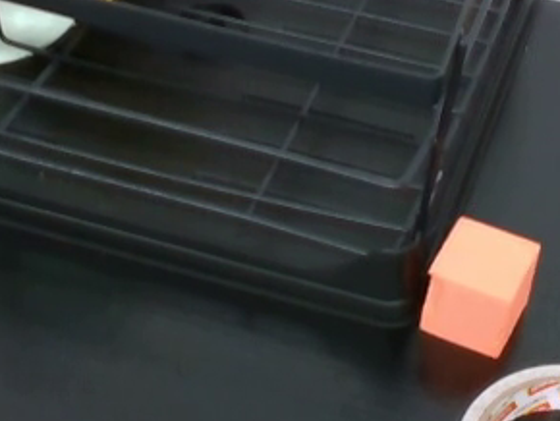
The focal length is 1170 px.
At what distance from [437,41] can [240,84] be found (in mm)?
112

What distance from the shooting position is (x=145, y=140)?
57.4cm

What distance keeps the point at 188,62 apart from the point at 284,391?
21.5cm

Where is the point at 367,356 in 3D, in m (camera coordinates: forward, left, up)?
(0.497, -0.038, -0.063)

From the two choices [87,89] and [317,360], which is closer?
[317,360]

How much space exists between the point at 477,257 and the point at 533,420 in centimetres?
7.1

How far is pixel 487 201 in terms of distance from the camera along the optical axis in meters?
0.570

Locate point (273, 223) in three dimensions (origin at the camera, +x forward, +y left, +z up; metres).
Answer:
(0.512, 0.003, -0.005)

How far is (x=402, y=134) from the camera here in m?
0.592

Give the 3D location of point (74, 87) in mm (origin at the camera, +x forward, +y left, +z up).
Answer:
(605, 104, 62)

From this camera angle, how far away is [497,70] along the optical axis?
618 mm

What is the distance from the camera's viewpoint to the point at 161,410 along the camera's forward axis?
474 millimetres

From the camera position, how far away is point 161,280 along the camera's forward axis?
0.524 meters

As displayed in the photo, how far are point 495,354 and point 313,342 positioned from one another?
0.257ft

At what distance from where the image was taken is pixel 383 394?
483 millimetres

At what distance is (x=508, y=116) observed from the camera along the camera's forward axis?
2.022 feet

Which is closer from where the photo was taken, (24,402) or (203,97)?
(24,402)

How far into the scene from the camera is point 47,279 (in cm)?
52.3

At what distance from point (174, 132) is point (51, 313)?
0.118 metres

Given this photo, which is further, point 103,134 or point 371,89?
point 103,134

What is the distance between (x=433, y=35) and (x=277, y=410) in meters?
0.260
